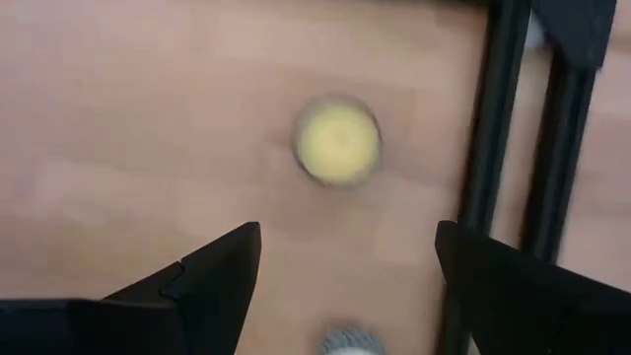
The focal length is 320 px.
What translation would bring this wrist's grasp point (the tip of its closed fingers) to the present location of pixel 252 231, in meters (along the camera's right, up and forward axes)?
(-0.030, 0.003, -0.012)

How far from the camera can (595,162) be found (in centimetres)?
23.7

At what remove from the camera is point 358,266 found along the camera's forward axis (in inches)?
9.95

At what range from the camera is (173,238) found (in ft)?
0.815

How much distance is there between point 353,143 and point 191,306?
17.8 cm

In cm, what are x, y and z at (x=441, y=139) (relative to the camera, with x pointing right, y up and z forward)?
(9.4, 3.1, 24.2)

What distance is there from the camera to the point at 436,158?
24.4 centimetres

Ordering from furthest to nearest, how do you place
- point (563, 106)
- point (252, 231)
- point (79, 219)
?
point (79, 219)
point (563, 106)
point (252, 231)

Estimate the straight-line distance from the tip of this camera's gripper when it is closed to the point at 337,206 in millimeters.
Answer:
139

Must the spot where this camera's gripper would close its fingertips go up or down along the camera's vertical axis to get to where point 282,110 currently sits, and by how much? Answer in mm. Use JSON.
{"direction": "up", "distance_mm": 70}

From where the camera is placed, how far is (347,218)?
24.9 cm

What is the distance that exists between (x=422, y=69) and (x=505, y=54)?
0.183ft

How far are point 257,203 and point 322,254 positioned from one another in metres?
0.065

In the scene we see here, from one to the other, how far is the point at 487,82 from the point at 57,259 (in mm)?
355

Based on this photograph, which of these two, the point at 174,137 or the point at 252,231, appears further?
the point at 174,137

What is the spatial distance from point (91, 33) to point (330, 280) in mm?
259

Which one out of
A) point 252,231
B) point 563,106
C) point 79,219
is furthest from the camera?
point 79,219

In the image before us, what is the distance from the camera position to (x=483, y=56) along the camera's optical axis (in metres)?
0.236

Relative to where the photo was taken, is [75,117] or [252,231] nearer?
[252,231]

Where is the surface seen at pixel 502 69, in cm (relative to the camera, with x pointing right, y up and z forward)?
(13.1, 7.8, 22.3)

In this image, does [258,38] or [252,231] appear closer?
[252,231]

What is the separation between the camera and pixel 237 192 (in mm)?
246

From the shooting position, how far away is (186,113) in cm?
23.9

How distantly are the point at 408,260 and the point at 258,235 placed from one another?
0.180 metres

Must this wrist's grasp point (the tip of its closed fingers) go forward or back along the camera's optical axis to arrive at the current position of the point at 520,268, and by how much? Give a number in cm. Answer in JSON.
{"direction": "back", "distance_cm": 4.0}

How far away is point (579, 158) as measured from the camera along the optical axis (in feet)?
0.766

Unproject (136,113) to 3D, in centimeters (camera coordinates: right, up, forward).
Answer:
(-13.6, 5.0, 23.9)
